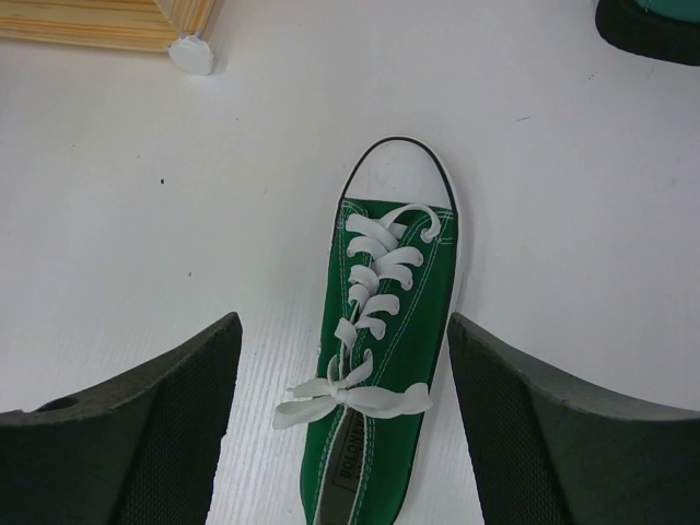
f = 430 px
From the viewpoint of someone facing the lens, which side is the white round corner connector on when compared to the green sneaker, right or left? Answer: right
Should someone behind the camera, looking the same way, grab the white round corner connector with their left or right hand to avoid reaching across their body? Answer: left
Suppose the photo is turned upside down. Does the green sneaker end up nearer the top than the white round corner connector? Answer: yes
